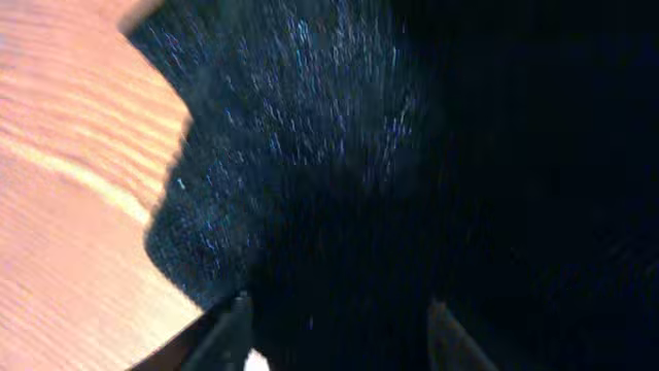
Which way is the black fabric at (340,155) from the fingertips, left or right, and how far, in centimeters? Answer in JSON. Positive means right.
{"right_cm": 0.5}
Tell me the distance from the camera to the black fabric at (340,155). (Unit: centimeters) Answer in JSON.
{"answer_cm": 15.2}
quick one: wrist camera frame, up or down for the fingers to point at the black fabric at (340,155)
Answer in JSON.
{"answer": "up"}
